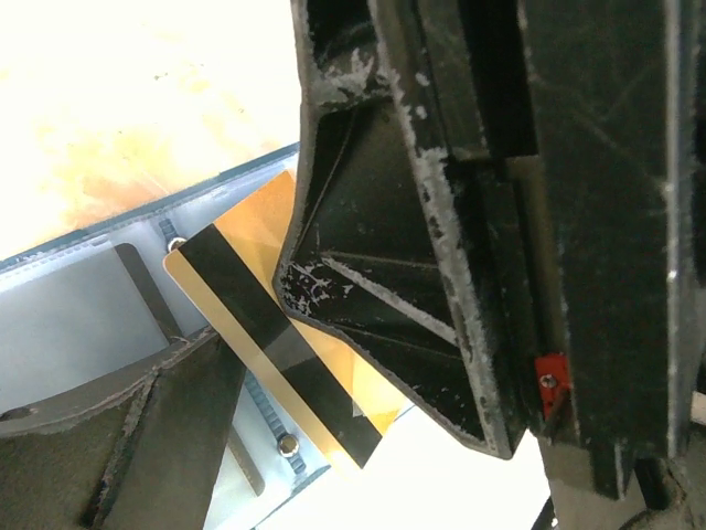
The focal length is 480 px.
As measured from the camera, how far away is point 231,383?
0.137 metres

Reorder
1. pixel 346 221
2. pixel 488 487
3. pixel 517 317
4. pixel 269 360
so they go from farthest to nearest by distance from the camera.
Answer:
pixel 488 487
pixel 269 360
pixel 346 221
pixel 517 317

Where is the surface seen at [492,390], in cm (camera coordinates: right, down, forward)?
(1.9, 1.7, 6.3)

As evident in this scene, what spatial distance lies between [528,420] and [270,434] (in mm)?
103

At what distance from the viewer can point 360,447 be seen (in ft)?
0.434

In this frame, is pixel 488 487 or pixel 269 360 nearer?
pixel 269 360

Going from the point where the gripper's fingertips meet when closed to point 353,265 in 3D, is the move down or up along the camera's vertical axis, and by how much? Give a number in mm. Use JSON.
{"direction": "up", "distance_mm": 19}

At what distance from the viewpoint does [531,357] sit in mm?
62

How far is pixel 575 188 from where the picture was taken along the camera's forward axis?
38mm

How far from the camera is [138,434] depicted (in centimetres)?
8.7

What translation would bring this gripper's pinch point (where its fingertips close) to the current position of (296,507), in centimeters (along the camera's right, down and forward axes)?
(-2.6, 5.9, 0.5)

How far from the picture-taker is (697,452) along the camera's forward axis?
0.062 meters

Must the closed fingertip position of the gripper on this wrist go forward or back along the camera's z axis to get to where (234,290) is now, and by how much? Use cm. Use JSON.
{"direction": "back", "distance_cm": 2.6}

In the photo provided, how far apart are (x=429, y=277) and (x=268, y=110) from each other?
0.353 feet

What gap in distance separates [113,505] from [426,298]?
6.1 cm

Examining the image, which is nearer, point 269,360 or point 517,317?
point 517,317

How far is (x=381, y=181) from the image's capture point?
77 mm

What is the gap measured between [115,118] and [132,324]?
6.2 cm

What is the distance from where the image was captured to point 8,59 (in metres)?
0.137

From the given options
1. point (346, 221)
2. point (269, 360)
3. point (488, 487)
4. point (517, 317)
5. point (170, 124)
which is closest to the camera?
point (517, 317)

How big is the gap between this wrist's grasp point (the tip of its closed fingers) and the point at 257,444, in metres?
0.053

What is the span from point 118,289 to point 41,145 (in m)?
0.046

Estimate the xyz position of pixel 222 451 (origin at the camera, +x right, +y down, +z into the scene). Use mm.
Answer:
(-35, 50, 131)

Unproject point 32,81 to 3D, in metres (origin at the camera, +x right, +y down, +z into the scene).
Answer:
(-0.091, -0.052, 0.139)

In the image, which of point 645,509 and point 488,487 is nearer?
point 645,509

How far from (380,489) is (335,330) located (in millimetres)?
85

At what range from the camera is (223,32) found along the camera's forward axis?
0.528ft
